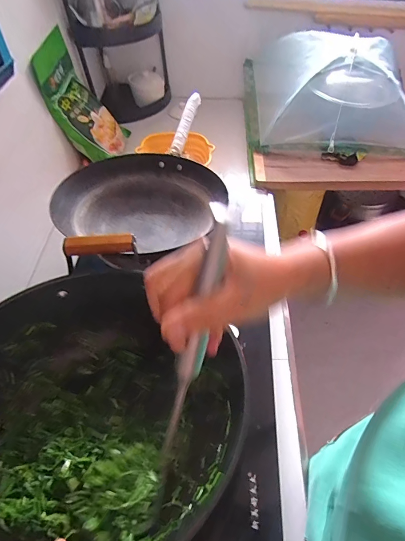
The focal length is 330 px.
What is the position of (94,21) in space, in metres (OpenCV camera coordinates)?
(-0.303, -0.741, 1.156)

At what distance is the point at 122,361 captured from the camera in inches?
20.29

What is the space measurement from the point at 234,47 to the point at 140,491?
4.720ft

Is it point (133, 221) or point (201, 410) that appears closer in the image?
point (201, 410)

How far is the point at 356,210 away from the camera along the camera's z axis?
1.471 m

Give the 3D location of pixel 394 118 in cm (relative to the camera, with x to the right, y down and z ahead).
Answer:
(68.8, -52.7, 111.4)

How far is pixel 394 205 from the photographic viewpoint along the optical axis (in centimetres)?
144.0

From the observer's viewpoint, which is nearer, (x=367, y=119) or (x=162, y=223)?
(x=162, y=223)

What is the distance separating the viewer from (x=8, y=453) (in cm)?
41.1

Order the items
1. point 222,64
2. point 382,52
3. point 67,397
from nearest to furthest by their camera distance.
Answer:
point 67,397 → point 382,52 → point 222,64

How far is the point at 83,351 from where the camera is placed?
50.7 centimetres

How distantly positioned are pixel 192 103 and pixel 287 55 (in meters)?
0.532

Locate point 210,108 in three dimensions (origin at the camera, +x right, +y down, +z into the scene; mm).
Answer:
(61, -681, 1514)

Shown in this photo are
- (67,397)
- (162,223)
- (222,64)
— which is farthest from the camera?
(222,64)

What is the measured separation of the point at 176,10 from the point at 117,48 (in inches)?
9.69

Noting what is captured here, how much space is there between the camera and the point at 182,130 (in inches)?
31.52

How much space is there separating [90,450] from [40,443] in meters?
0.063

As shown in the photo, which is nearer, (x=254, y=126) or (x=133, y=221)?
(x=133, y=221)

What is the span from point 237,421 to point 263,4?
54.60 inches

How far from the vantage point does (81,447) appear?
1.320 feet

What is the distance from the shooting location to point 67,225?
0.637m

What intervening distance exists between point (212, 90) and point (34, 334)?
4.313 feet

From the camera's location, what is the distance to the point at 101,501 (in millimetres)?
351
